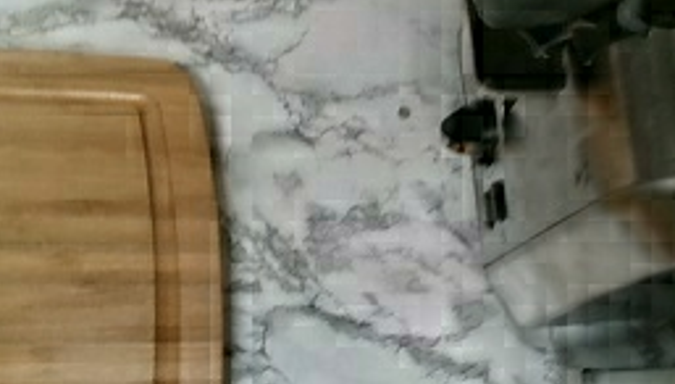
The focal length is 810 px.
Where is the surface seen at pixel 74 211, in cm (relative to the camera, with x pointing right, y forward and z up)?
(-10.6, 34.5, -0.8)

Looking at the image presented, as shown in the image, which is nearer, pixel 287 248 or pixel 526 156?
pixel 526 156

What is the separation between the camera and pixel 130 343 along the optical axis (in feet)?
1.092

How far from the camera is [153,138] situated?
355mm

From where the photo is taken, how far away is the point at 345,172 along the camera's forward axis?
37.5cm

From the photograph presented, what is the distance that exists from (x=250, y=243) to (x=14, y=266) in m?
0.093

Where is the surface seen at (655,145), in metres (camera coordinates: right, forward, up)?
(0.087, 0.215, 0.013)

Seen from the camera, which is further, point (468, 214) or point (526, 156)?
point (468, 214)

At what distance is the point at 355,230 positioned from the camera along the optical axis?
369mm

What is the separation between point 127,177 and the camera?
349mm

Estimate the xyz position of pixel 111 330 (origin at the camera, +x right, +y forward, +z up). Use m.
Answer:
(-0.089, 0.334, -0.055)

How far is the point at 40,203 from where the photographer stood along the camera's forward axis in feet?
1.131

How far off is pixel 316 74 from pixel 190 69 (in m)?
0.058

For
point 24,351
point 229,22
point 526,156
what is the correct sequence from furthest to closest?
point 229,22 → point 24,351 → point 526,156

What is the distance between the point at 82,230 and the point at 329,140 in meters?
0.112

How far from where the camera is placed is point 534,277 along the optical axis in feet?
0.942

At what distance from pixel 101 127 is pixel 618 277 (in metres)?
0.225

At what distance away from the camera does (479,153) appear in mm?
323

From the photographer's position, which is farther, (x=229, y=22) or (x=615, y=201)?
(x=229, y=22)

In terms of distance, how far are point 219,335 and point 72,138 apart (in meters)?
0.103

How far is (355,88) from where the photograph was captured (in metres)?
0.386

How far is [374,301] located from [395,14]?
141 mm

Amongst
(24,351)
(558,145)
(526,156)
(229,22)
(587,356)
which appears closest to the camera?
(558,145)
